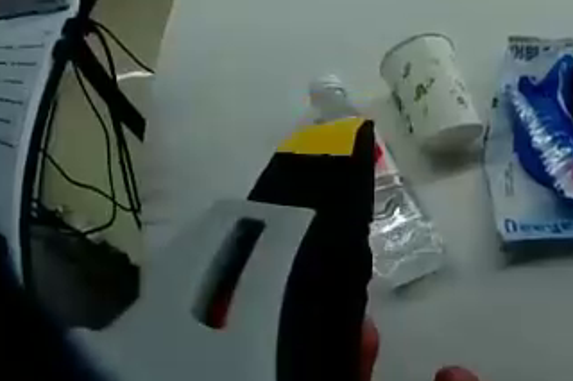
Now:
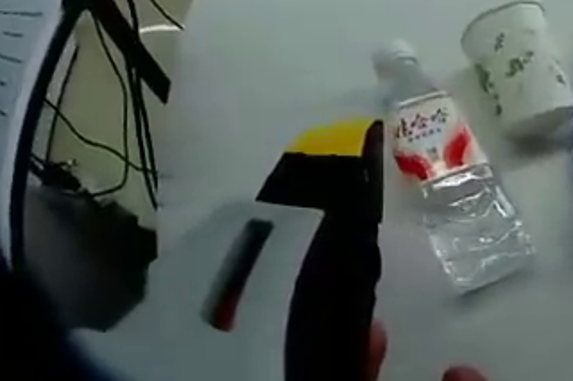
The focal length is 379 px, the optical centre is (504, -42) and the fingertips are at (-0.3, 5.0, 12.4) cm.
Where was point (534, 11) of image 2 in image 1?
[438, 42]
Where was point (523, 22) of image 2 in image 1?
[429, 52]
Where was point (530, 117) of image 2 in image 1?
[435, 135]
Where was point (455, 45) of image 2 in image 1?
[377, 74]
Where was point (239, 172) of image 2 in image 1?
[212, 193]
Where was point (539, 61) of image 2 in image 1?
[441, 86]
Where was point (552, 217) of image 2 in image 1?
[465, 222]
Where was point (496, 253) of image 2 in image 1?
[410, 254]
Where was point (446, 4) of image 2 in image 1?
[376, 34]
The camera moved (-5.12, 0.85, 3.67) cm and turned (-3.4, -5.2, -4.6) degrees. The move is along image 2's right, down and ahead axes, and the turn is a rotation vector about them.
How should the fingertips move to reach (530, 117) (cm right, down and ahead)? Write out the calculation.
Same point in image 1: (435, 135)
Lens distortion: too large to triangulate
Depth ≈ 21.6 cm
Right of the camera ≈ 1.6 cm
Down from the camera ≈ 9.7 cm
From the fingertips = (right, down, depth) − fingertips = (1.6, 9.7, 21.6) − (-0.3, 5.0, 12.4) = (1.9, 4.7, 9.2) cm
Between the fingers? no
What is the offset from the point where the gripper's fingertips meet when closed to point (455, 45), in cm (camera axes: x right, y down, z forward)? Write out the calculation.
Same point in image 1: (377, 74)
Lens distortion: too large to triangulate
Depth ≈ 31.4 cm
Right of the camera ≈ -4.1 cm
Down from the camera ≈ 7.4 cm
From the fingertips = (right, down, depth) − fingertips = (-4.1, 7.4, 31.4) − (-0.3, 5.0, 12.4) = (-3.8, 2.4, 19.0) cm
Between the fingers? no
